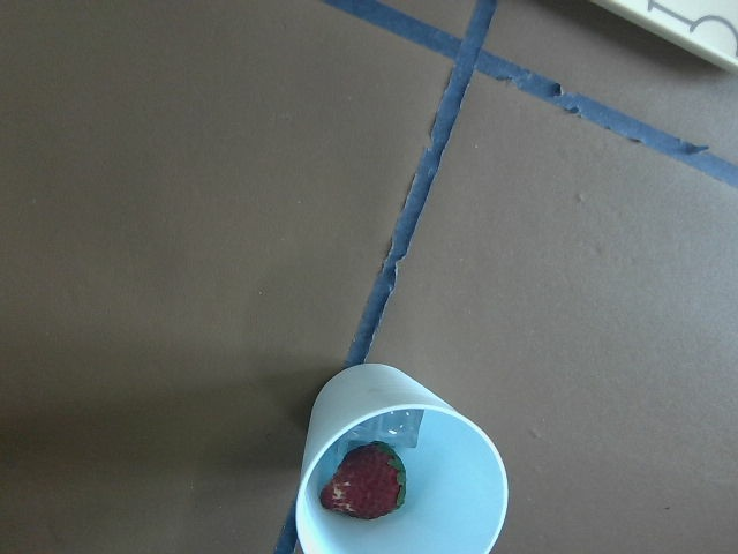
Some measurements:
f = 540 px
What depth would a depth sensor at the camera report for the strawberry? Roughly is fine. Write "not visible" for anything that's not in the picture. Answer: Its depth is about 24 cm.
